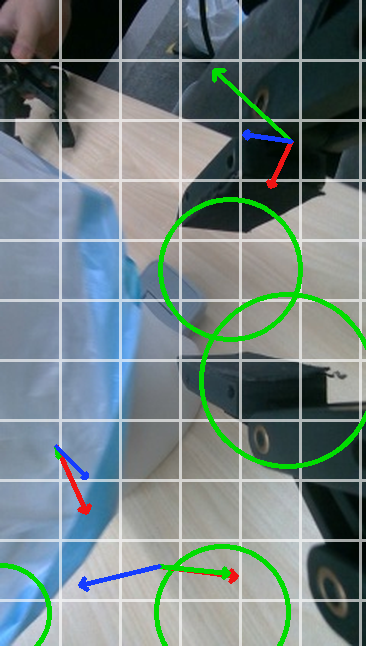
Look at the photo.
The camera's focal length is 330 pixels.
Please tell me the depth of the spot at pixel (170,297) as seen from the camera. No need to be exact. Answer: About 265 millimeters from the camera.
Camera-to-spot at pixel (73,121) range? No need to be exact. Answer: It's about 457 millimeters away.
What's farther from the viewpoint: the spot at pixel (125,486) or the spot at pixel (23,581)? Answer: That's the spot at pixel (125,486).
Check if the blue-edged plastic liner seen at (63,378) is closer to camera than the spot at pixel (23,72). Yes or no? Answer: Yes.
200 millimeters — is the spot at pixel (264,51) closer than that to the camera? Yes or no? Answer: No.
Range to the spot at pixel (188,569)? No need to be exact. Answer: About 238 millimeters from the camera.
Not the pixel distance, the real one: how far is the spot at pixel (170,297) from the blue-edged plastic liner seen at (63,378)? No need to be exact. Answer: approx 161 millimeters
